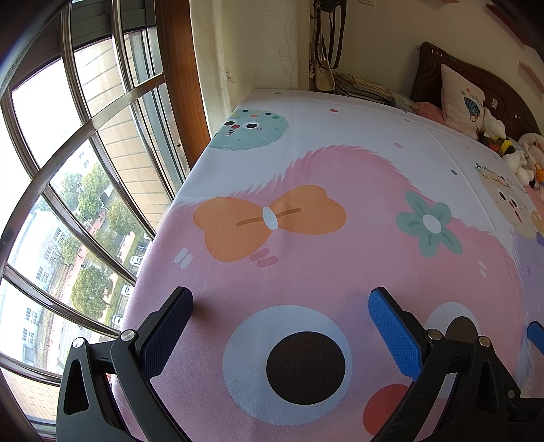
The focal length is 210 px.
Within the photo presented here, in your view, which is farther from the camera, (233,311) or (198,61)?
(198,61)

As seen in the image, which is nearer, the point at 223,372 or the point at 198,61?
the point at 223,372

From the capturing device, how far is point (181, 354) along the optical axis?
3.26 inches

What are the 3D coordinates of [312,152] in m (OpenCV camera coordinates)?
(0.031, -0.073, 0.187)

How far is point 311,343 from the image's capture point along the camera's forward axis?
3.57 inches

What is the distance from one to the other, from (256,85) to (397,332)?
1.339ft

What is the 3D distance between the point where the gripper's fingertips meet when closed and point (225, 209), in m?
0.061

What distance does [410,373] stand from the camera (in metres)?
0.055

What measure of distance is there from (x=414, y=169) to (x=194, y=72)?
1.321 ft

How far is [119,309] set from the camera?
65.3 centimetres

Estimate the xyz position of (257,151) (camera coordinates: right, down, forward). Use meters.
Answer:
(-0.020, -0.072, 0.181)

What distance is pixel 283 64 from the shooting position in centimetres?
28.8

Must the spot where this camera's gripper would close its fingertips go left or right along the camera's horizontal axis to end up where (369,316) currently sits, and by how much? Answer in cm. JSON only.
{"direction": "right", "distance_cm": 4.8}

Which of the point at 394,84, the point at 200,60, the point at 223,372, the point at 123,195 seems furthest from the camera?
the point at 394,84

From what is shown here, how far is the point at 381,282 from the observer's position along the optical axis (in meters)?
0.112

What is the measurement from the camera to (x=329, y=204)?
0.147m

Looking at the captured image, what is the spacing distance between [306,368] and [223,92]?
0.335 m

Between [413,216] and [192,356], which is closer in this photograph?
[192,356]

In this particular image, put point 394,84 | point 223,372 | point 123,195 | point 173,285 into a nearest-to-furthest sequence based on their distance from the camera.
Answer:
point 223,372 → point 173,285 → point 123,195 → point 394,84

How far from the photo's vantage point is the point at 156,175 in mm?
374

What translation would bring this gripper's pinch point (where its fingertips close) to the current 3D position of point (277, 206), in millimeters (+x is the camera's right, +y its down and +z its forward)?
(-1, -51, 12)

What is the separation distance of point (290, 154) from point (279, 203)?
2.48 inches

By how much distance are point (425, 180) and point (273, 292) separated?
0.192m

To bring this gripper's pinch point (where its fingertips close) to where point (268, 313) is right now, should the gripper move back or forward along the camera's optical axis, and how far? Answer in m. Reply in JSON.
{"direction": "back", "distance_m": 0.031}

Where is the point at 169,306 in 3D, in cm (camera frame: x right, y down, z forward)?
(-4.7, 3.2, 7.8)

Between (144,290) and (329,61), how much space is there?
96.3cm

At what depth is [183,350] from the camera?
0.277 feet
